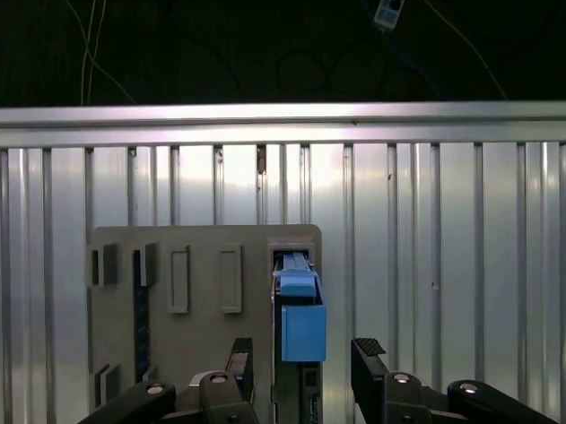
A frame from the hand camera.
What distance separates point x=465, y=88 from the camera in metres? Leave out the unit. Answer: 1.163
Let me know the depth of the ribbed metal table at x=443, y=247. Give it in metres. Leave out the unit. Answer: 0.326
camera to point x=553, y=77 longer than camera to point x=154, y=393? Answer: Yes.
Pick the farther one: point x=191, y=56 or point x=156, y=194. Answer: point x=191, y=56
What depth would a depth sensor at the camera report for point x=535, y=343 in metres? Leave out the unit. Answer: 0.324
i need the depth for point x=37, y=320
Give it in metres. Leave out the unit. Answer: 0.324
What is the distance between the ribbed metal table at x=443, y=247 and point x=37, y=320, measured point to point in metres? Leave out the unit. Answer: 0.382
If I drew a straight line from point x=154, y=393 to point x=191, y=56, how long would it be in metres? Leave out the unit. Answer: 1.238
